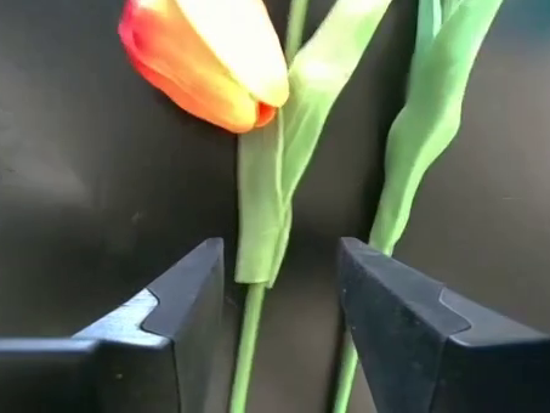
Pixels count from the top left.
<question>How far laterally do the gripper fingers have to travel to be aligned with the red tulip located at column 199, row 38? Measure in millimeters. Return JSON. Use signs: + is right.</question>
<answer>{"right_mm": -23}</answer>
<question>Verify: TCP axis passes within 10 mm of the stem located at column 256, row 292. Return JSON.</question>
<answer>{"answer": false}</answer>
<question>In this camera frame, is the red tulip located at column 199, row 38 above or below where the gripper is pointing, i.e. should it move up or down? Return JSON.</question>
<answer>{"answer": "up"}</answer>
<question>how far in front of the tool tip is the red tulip located at column 199, row 38, along the approach
Measure in millimeters. Return JSON.</question>
<answer>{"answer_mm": 6}</answer>
